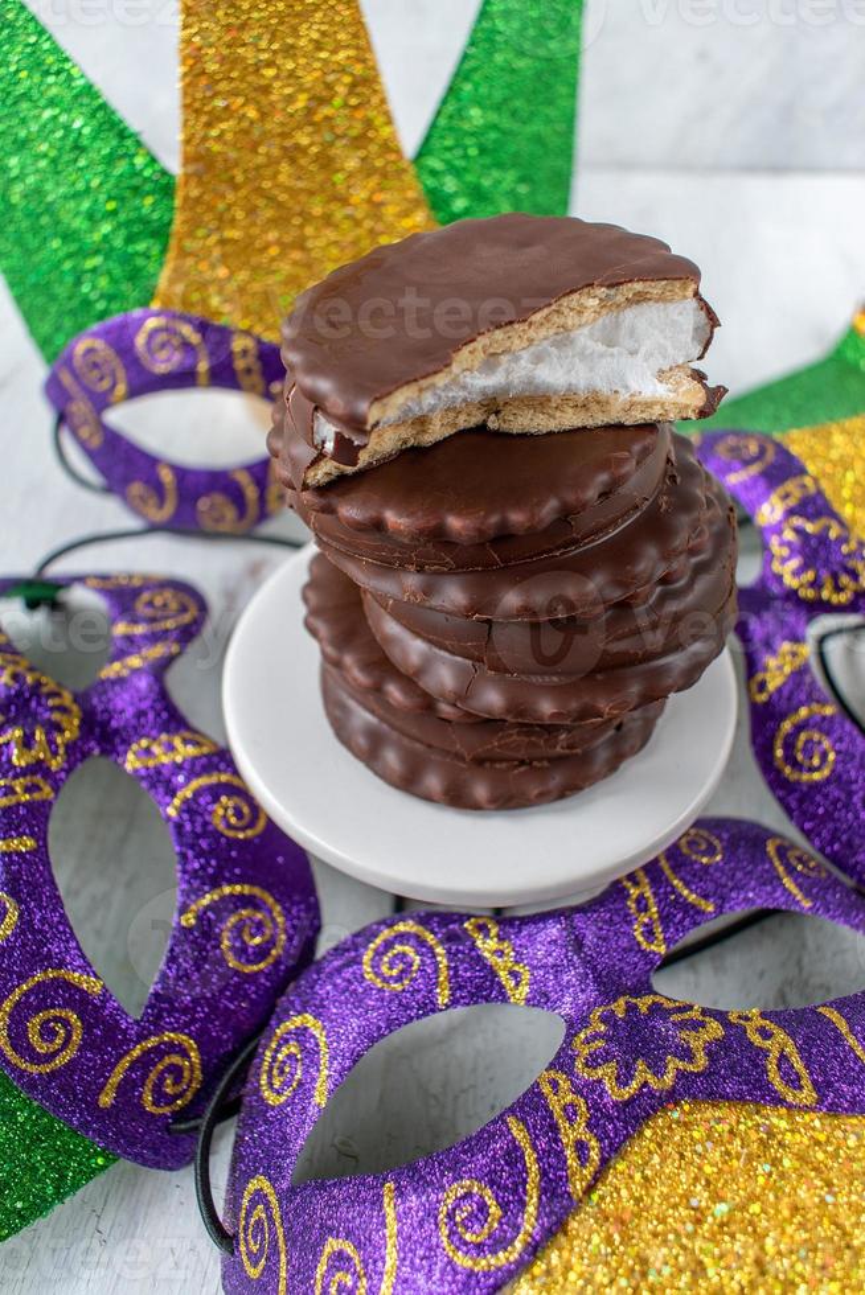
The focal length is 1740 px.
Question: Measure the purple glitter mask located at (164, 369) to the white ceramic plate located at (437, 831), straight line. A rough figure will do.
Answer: 15 cm

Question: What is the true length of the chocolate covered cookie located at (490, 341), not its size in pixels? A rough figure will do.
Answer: 7 cm

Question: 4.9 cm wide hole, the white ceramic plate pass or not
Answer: no

